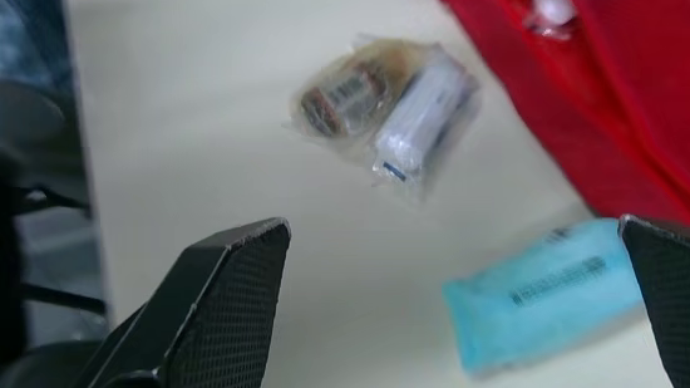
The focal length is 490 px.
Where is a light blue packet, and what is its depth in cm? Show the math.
Pixel: (542, 300)
Opposite edges: (521, 254), (566, 348)
Apparent size = √((566 − 521)² + (348 − 254)²) = 104 px
True size ≈ 4.4 cm
Distance = focal length × true size / apparent size = 490 × 4.4 / 104 = 20.7 cm
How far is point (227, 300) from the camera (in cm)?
7.0
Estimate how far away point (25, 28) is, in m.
0.696
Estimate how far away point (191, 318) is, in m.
0.062
